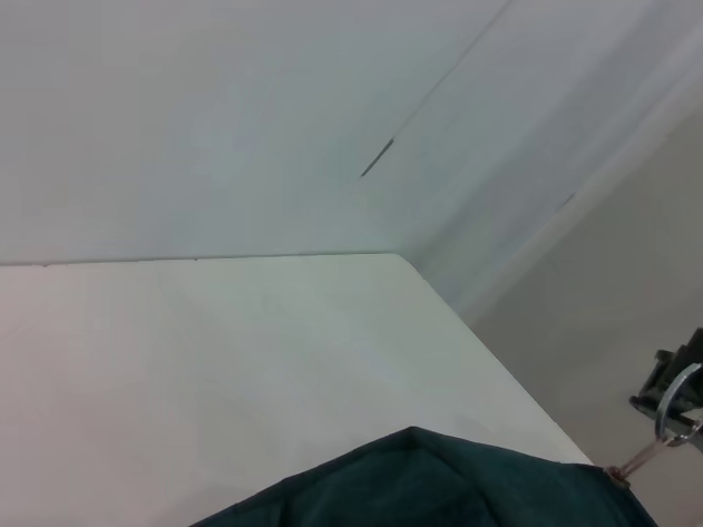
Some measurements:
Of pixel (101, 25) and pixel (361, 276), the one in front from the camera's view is pixel (101, 25).
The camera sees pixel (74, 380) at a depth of 363 mm.
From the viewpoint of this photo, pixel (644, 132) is 1220 mm away.
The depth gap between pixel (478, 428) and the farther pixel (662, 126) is 657 mm.
